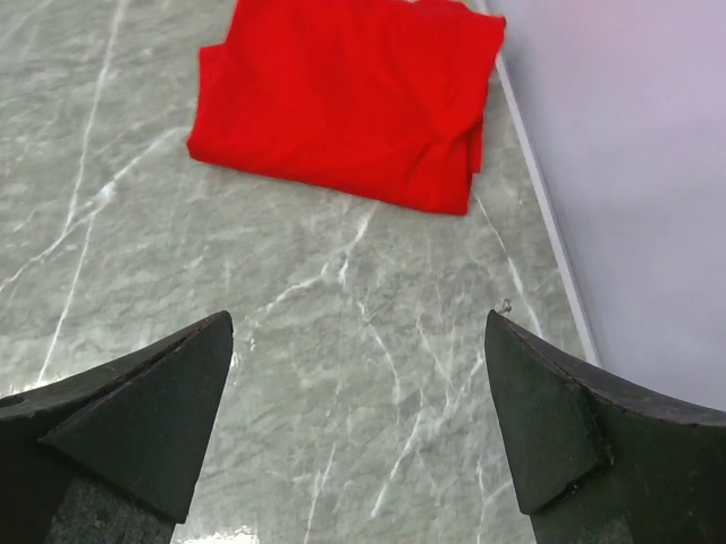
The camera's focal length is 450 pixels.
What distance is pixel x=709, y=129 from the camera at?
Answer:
Seen from the camera, pixel x=709, y=129 lies at a depth of 23.8 centimetres.
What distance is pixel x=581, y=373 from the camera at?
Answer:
Seen from the camera, pixel x=581, y=373 lies at a depth of 9.4 centimetres.
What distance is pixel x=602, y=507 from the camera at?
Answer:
Seen from the camera, pixel x=602, y=507 lies at a depth of 7.3 centimetres.
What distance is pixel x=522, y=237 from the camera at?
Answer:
Seen from the camera, pixel x=522, y=237 lies at a depth of 38.2 centimetres.
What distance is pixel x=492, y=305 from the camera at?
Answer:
Seen from the camera, pixel x=492, y=305 lies at a depth of 36.6 centimetres.
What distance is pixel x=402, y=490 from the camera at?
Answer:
Seen from the camera, pixel x=402, y=490 lies at a depth of 32.8 centimetres.
